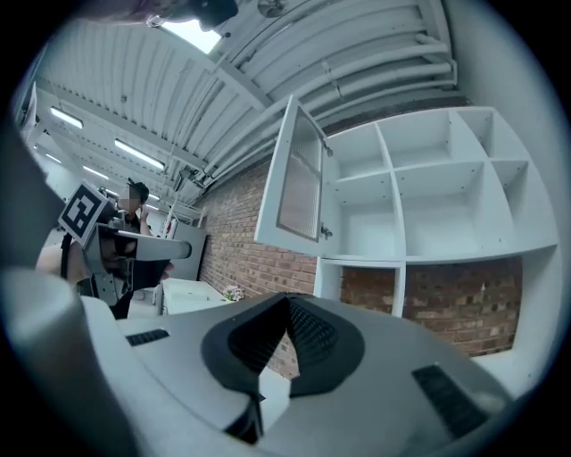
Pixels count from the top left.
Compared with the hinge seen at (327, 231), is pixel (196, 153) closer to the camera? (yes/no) No
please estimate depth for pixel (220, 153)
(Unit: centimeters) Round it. 167 cm
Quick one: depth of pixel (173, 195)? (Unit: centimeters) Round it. 407 cm
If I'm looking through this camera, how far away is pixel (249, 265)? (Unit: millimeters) 1217 mm
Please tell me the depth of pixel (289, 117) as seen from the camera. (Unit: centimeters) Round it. 42 cm
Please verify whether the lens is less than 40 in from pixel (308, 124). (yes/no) Yes
